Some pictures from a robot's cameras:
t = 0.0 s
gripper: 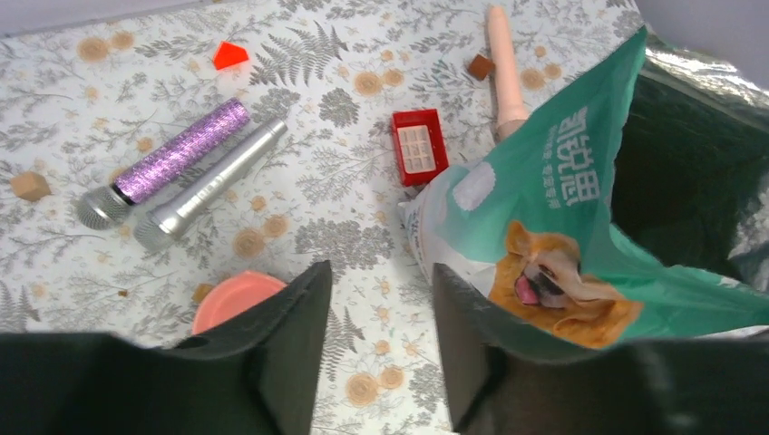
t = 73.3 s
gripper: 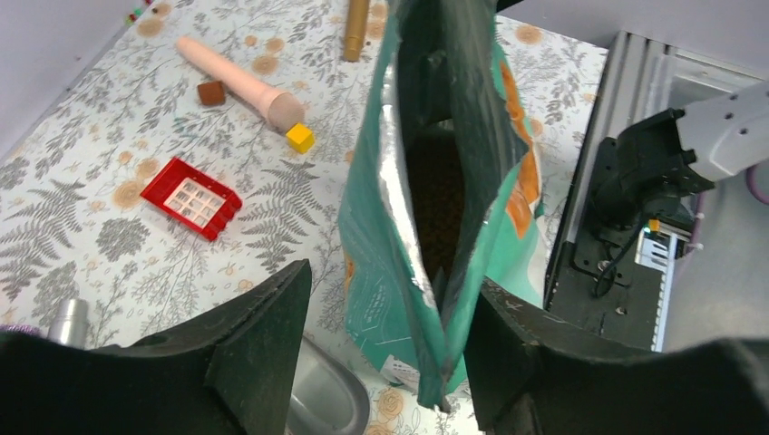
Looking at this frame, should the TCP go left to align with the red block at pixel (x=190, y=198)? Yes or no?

yes

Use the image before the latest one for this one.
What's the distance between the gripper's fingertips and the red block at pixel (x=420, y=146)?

0.440 m

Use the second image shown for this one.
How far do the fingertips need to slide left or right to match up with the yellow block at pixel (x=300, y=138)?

left 0.109 m

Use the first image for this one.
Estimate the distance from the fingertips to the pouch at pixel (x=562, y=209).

0.156 m

